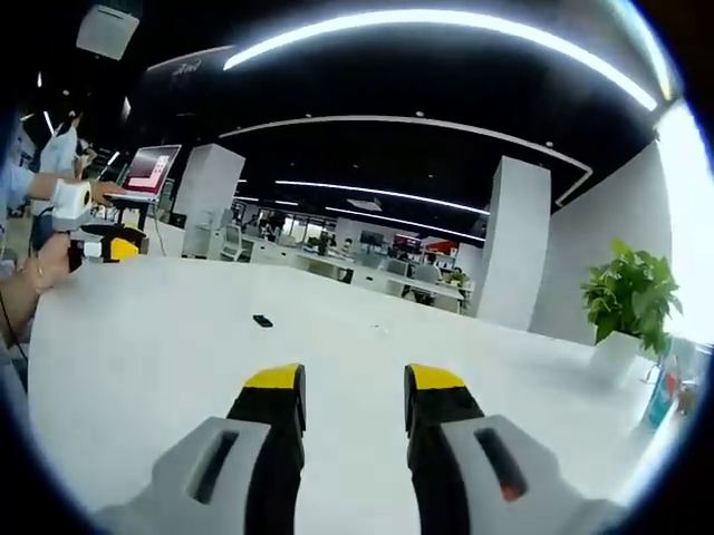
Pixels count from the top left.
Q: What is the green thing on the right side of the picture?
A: A leafy potted plant
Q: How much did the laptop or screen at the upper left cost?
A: The photo doesn't show its price, so I can't tell.
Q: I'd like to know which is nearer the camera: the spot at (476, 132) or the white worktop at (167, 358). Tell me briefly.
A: Closer: the white worktop at (167, 358)
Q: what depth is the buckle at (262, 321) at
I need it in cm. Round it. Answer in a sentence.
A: The camera is 36 cm from the buckle at (262, 321).
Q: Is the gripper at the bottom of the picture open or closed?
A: Open
